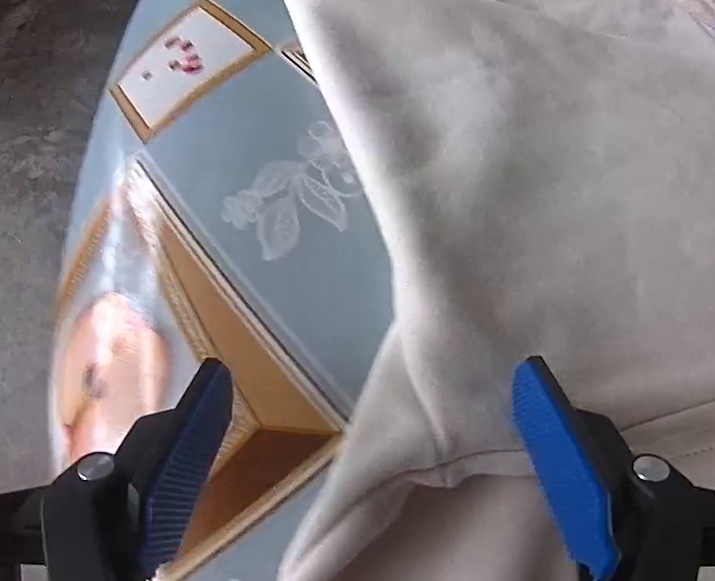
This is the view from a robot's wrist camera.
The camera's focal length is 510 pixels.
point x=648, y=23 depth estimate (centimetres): 21.1
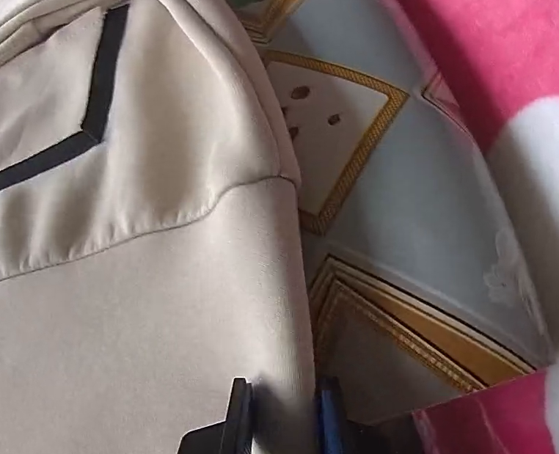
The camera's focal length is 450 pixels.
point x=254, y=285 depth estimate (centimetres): 12.9
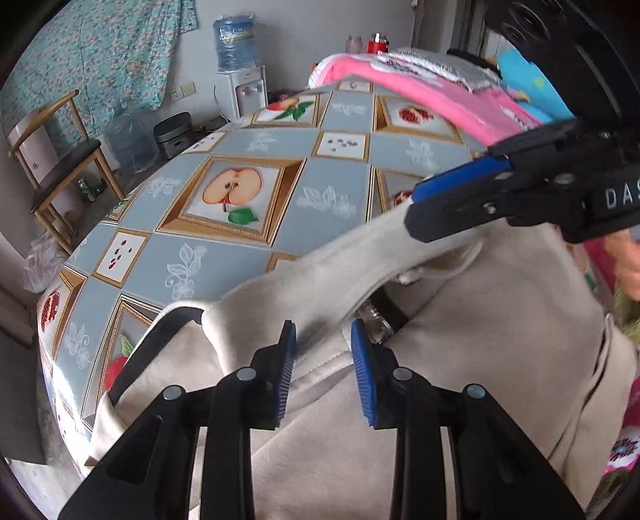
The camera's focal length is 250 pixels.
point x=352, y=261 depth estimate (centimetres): 15.1
